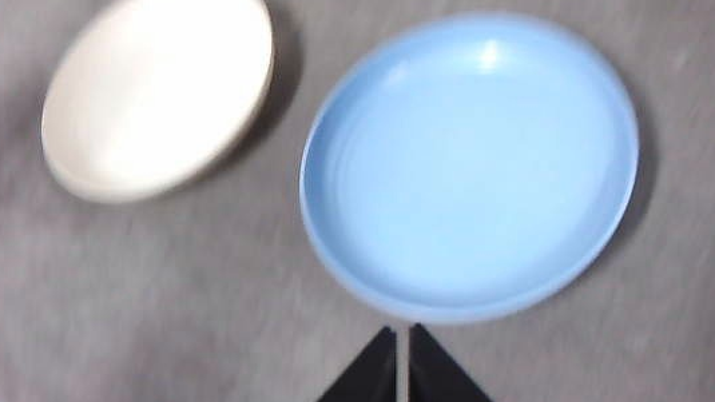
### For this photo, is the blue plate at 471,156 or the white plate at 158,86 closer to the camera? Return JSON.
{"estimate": "blue plate"}

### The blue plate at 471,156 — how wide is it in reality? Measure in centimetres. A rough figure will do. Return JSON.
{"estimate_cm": 20}

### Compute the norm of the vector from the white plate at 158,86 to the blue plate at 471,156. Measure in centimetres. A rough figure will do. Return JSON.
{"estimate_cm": 27}

